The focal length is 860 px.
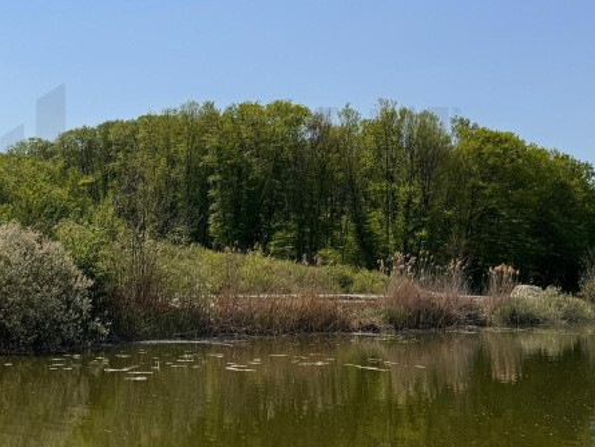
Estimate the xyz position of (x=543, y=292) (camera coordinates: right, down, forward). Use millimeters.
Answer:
(10440, 2915, 38383)

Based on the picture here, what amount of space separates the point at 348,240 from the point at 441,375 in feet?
107

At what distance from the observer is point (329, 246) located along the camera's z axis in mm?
51535

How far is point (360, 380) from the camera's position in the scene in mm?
17676

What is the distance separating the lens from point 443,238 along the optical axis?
168 ft

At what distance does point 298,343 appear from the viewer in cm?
2547

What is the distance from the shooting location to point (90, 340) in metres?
22.4

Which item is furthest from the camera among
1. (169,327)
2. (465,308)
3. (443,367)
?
(465,308)

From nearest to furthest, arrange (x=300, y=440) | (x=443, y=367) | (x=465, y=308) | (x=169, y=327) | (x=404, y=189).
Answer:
(x=300, y=440) < (x=443, y=367) < (x=169, y=327) < (x=465, y=308) < (x=404, y=189)

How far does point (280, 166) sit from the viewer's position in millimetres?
52028

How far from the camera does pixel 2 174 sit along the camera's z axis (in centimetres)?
3686

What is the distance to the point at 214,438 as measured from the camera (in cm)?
1148

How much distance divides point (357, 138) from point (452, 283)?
72.1ft

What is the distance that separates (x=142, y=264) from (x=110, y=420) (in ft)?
38.8

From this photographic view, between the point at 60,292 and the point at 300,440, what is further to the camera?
the point at 60,292

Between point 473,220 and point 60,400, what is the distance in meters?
41.5

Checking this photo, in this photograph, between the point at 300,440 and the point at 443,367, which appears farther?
the point at 443,367

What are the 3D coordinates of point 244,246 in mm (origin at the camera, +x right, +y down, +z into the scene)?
(-3149, 1350, 50247)

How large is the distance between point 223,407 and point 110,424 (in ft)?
7.46

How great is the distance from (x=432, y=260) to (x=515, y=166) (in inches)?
395

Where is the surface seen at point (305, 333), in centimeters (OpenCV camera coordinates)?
(22, 351, 2791)

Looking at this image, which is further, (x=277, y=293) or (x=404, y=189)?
(x=404, y=189)

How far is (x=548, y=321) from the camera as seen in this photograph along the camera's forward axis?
37481 mm
